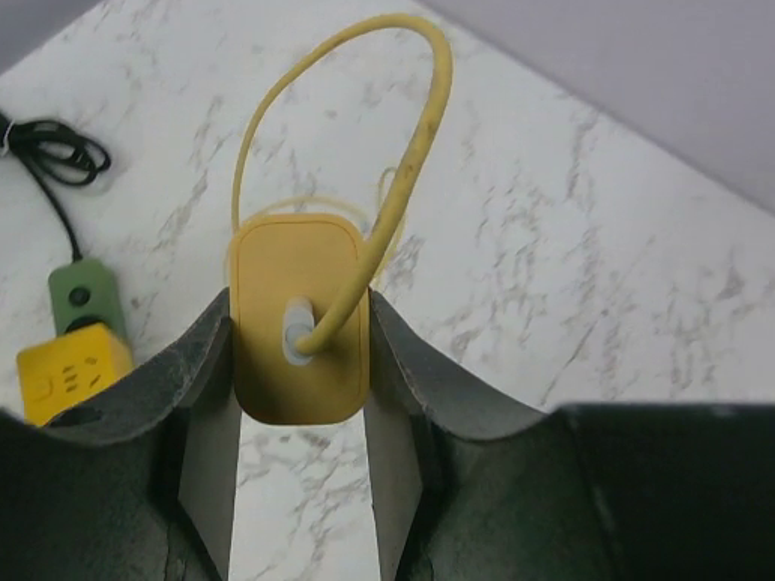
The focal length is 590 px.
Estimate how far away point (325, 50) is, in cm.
58.9
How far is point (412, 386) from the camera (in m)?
0.085
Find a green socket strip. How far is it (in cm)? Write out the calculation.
Pixel: (83, 288)
Opposite edges: (53, 308), (118, 298)
Span in the image = √((118 − 53)² + (308 − 298)²) = 66 px
True span ≈ 5.1 cm
Distance = focal length × true span / span in the image = 590 × 5.1 / 66 = 45.6 cm
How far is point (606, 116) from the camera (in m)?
0.557
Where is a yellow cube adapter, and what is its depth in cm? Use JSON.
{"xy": [290, 257], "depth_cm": 13.0}
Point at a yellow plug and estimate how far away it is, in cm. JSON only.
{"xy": [63, 371], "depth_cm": 37.4}
